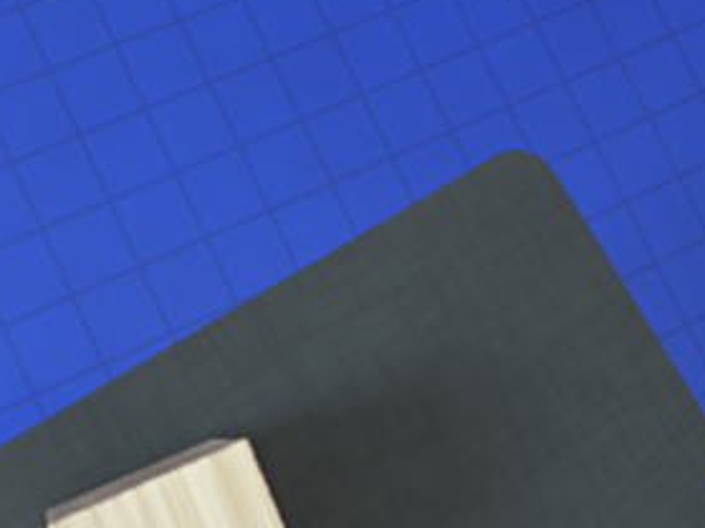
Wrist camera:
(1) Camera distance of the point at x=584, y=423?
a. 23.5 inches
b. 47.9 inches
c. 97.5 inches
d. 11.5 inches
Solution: d. 11.5 inches
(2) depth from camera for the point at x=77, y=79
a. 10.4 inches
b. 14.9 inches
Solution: a. 10.4 inches
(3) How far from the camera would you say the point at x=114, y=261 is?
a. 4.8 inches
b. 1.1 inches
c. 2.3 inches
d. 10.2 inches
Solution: d. 10.2 inches
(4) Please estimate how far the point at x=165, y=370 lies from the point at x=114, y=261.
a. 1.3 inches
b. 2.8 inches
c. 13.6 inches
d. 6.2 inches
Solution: a. 1.3 inches
